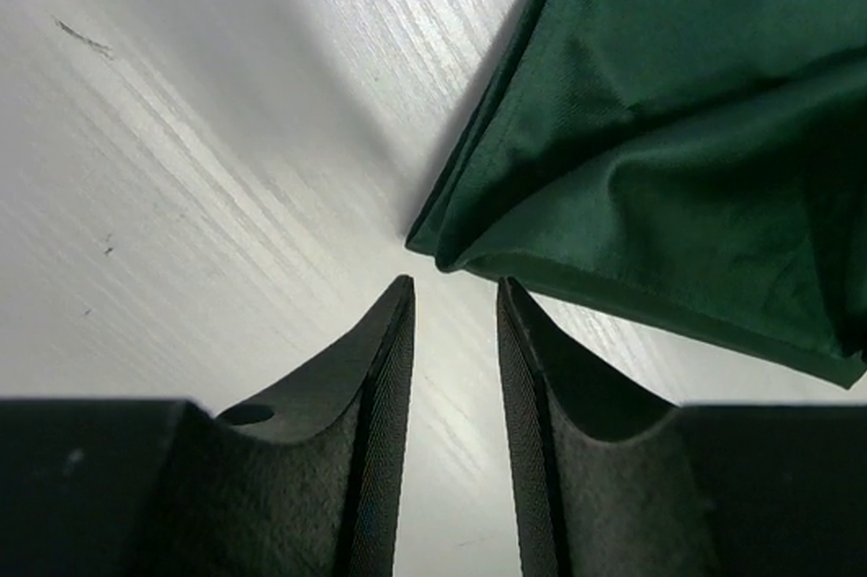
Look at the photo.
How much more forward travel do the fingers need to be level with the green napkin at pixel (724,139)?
0.070 m
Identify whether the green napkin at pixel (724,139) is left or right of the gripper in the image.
right
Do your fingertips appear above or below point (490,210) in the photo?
below
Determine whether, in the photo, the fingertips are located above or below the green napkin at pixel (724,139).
below
